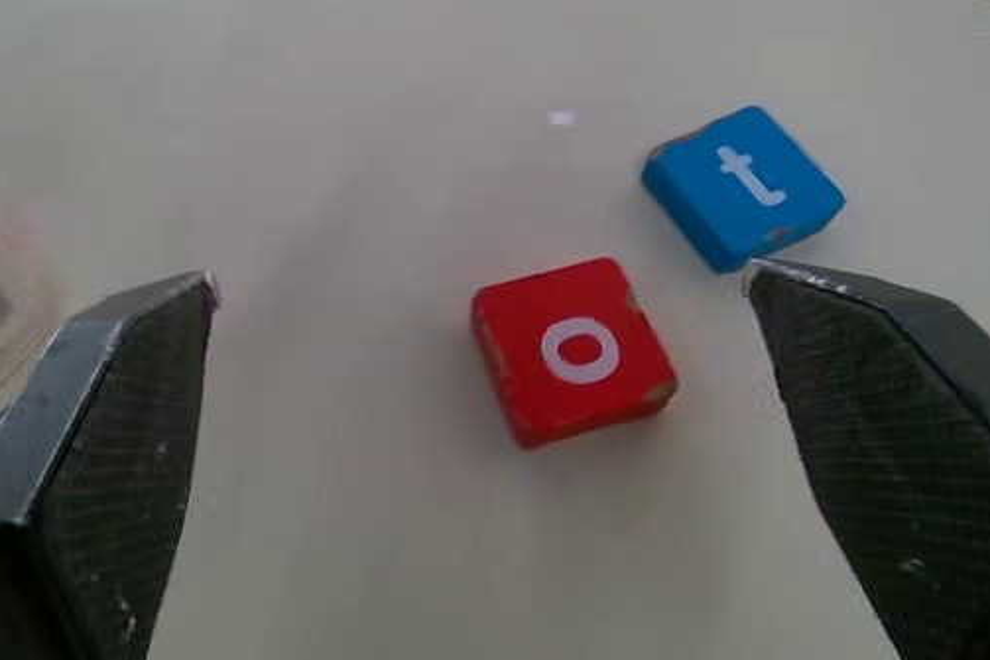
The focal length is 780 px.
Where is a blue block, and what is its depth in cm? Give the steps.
Pixel: (735, 182)
Edges: (697, 130), (788, 244)
Size in pixels = sqrt((788 - 697)^2 + (244 - 130)^2) = 146 px
Physical size ≈ 3.2 cm
Depth = focal length * physical size / size in pixels = 780 * 3.2 / 146 = 17.1 cm
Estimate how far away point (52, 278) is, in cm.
16.8
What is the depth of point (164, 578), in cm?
7.8
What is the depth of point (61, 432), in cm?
6.3
